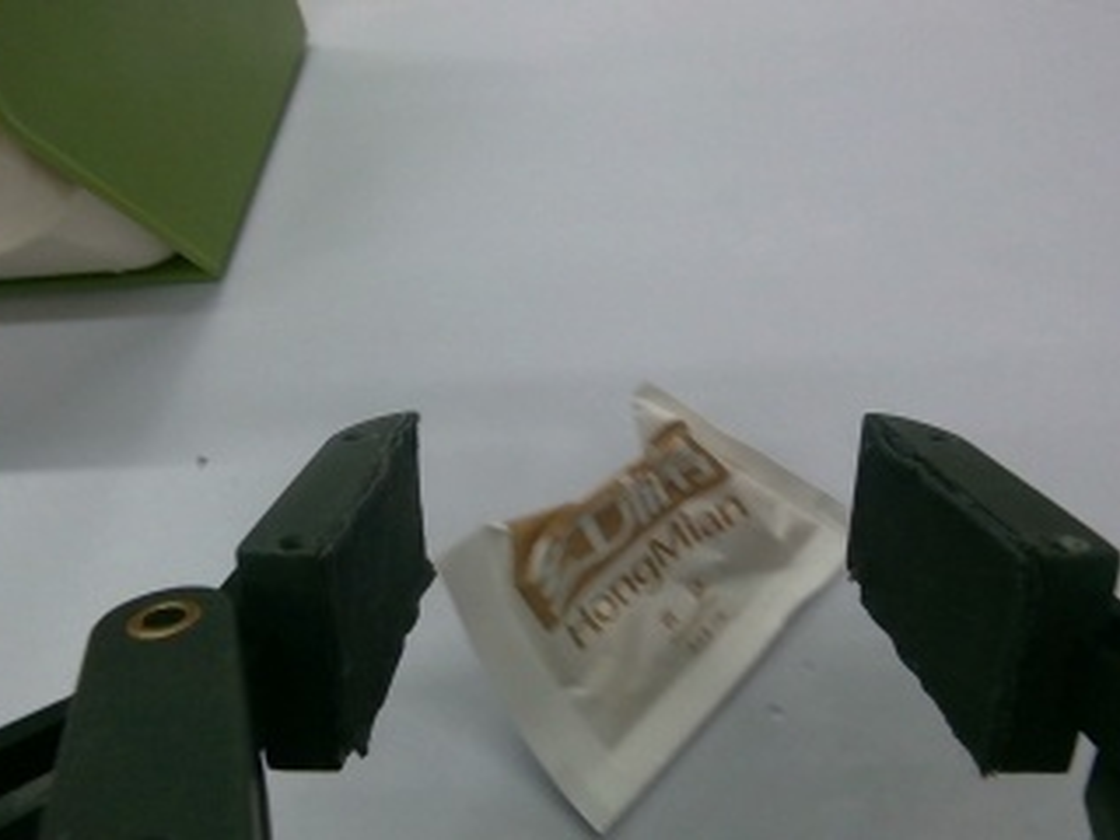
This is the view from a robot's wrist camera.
the white packet depth from viewpoint (centimeters): 13
the white packet real width (centimeters): 4
